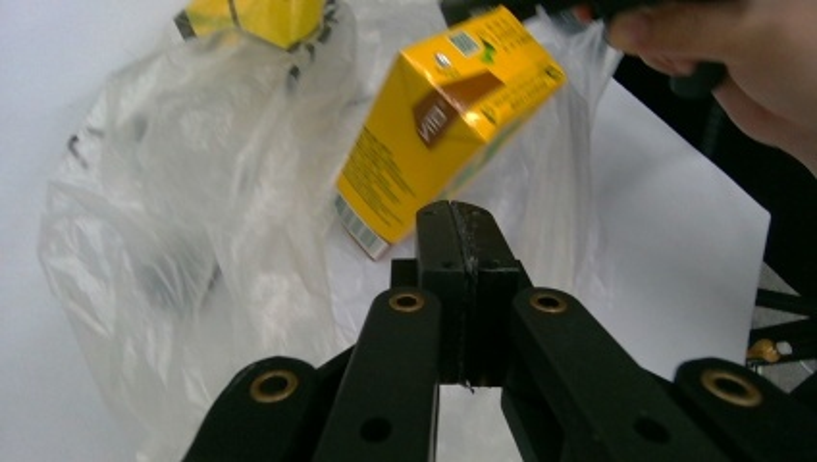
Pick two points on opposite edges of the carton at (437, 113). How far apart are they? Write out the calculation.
Real size ~ 11.5 cm
Opposite edges: (338, 213), (523, 28)
Size in pixels = sqrt((523 - 338)**2 + (213 - 28)**2) = 262 px
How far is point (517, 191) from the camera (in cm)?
27.0
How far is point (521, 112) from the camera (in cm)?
14.5
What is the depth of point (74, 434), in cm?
15.0
